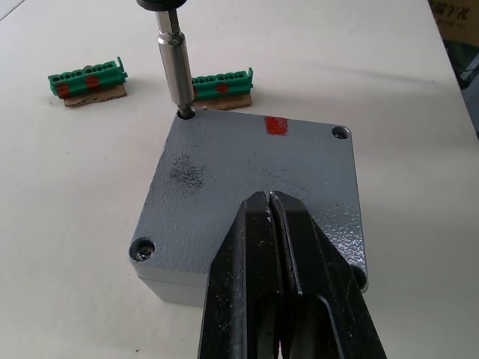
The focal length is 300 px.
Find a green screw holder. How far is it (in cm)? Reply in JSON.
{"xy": [75, 82], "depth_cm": 19.8}
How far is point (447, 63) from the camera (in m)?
0.259
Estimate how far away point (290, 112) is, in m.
0.213
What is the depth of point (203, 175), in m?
0.113
